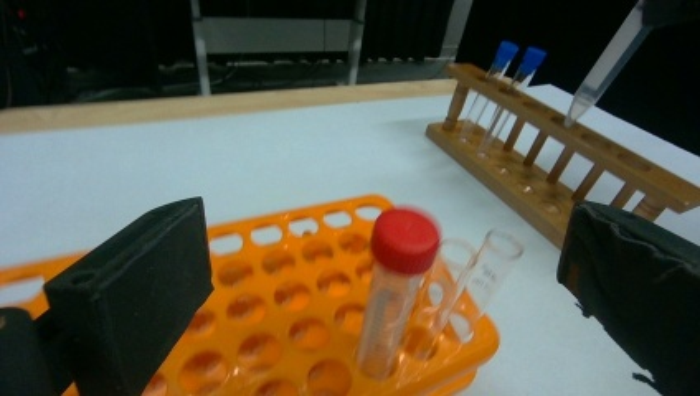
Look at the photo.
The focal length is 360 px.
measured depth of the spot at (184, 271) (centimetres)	7.5
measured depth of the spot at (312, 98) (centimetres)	51.8
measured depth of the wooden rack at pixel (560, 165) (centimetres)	34.3
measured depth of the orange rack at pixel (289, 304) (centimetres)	17.4
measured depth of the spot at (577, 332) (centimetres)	23.9
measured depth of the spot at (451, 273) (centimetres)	13.1
